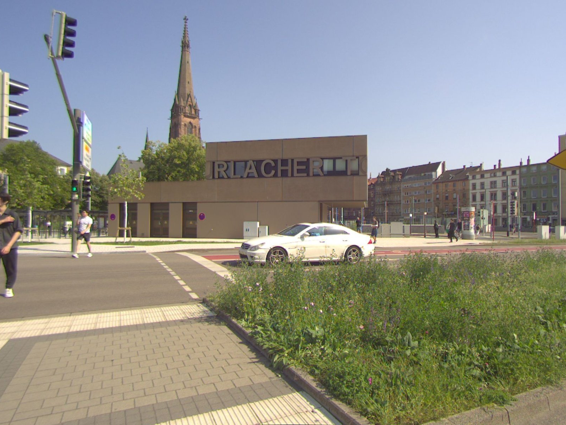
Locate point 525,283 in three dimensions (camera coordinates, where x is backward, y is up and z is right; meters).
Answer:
(-5.77, -1.15, 4.12)

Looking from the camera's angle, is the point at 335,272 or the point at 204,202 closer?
the point at 335,272

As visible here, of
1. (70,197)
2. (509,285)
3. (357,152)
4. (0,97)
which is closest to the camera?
(0,97)

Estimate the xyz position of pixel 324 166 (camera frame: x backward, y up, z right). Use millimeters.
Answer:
(-26542, 3392, 3170)

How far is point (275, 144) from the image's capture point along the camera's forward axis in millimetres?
27162

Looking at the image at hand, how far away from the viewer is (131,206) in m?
30.6

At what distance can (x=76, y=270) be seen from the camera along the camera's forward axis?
363 inches

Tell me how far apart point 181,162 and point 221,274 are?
238 feet

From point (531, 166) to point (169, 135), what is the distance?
255 feet

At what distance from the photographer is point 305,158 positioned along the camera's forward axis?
26.8 metres

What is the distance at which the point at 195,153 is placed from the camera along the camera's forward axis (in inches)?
3095

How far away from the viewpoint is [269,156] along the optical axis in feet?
89.4

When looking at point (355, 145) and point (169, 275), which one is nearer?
point (169, 275)

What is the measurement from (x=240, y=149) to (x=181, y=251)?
576 inches

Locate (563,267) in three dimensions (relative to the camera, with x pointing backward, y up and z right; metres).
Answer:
(-9.51, -1.48, 7.88)

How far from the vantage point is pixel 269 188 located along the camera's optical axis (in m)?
27.2

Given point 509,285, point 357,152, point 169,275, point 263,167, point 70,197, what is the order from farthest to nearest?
point 263,167
point 357,152
point 70,197
point 169,275
point 509,285

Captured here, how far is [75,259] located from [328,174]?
18.3 m

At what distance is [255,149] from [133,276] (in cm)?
2002

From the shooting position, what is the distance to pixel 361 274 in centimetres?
613

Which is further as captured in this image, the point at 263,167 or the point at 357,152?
the point at 263,167

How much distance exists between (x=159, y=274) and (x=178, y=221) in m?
20.8

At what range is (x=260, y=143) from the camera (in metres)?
27.5
